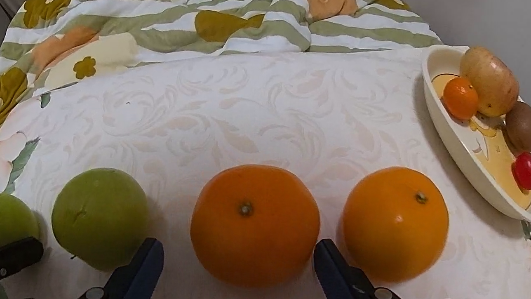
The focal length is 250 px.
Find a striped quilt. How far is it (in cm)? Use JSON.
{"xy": [187, 12], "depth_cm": 55.0}
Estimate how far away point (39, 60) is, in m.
0.55
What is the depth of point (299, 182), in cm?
10.9
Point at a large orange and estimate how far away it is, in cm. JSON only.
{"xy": [256, 215], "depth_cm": 9.6}
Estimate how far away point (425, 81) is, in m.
0.15
